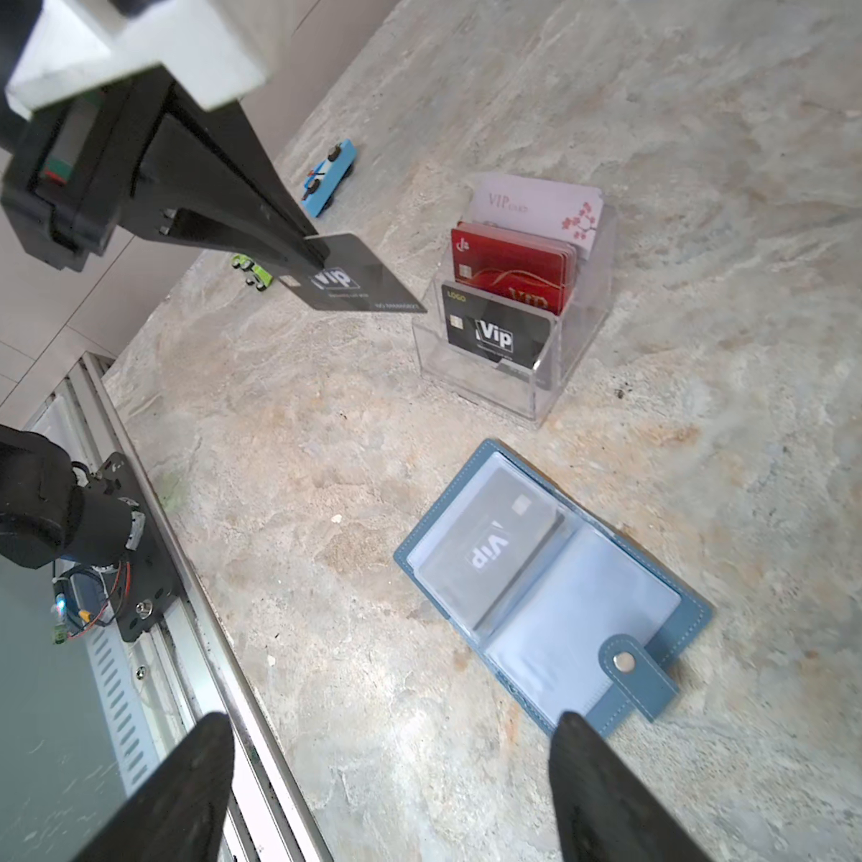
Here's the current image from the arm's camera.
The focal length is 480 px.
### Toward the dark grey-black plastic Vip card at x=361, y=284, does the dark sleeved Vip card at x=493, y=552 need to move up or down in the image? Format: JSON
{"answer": "up"}

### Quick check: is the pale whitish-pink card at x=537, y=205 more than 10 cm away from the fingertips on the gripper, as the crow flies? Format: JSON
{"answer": true}

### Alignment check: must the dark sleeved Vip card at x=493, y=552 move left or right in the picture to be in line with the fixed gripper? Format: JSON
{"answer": "left"}

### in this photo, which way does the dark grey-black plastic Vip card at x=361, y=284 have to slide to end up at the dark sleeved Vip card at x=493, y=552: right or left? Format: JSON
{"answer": "right"}

